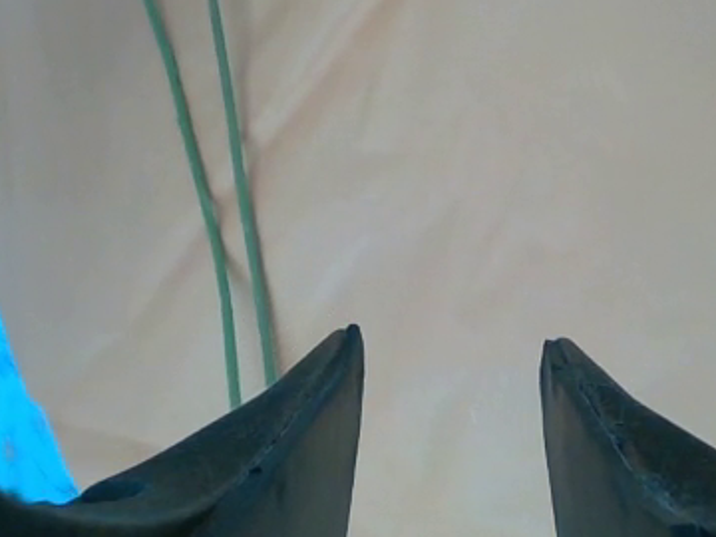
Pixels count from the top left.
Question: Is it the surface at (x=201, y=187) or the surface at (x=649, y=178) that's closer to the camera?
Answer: surface at (x=649, y=178)

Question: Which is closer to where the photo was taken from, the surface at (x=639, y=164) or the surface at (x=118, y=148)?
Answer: surface at (x=639, y=164)

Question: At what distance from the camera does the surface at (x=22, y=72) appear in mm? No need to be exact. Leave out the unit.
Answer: 468

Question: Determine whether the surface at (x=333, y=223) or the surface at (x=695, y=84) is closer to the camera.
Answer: surface at (x=695, y=84)

